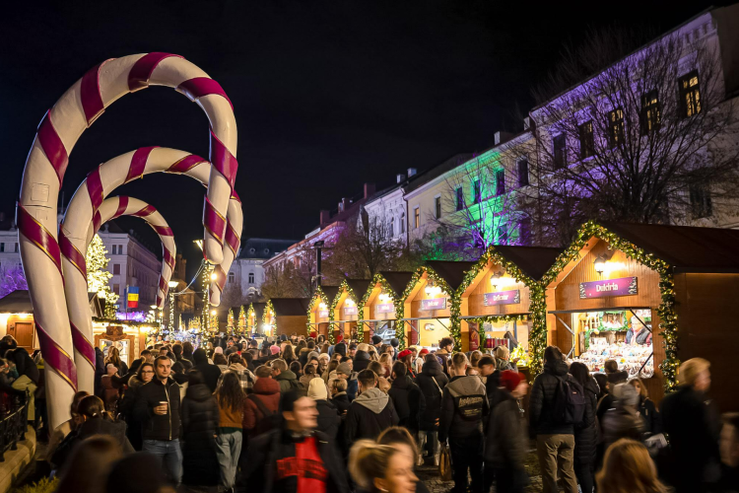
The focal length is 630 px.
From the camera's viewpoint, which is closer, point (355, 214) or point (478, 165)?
point (478, 165)

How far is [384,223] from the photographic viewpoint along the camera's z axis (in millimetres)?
51406

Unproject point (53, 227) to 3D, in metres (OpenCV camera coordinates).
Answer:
(-4.07, -0.25, 8.13)

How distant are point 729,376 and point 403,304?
12039 mm

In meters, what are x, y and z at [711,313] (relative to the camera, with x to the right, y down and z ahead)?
(6.59, 1.28, 12.13)

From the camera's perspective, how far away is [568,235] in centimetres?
2356

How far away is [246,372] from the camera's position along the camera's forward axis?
10562 mm

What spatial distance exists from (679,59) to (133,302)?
25.8m

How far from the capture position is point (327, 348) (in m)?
19.5

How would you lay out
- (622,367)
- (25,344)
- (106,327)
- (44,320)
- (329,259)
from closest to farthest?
1. (44,320)
2. (622,367)
3. (106,327)
4. (25,344)
5. (329,259)

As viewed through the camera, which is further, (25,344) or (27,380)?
(25,344)

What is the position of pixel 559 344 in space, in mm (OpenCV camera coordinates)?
(5017, 2593, 16672)

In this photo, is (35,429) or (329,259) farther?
(329,259)

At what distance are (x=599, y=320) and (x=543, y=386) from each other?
34.4 ft

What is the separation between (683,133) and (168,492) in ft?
73.3

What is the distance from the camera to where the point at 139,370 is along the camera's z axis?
26.6 feet

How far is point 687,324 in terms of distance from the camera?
12.0 m

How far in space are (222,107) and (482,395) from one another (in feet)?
17.4

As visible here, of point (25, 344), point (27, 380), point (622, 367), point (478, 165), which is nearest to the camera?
point (27, 380)

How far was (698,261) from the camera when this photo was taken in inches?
486

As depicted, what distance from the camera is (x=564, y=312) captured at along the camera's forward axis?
14953mm

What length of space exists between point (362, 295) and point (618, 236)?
14398 mm

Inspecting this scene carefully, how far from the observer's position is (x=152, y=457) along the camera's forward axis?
9.59ft
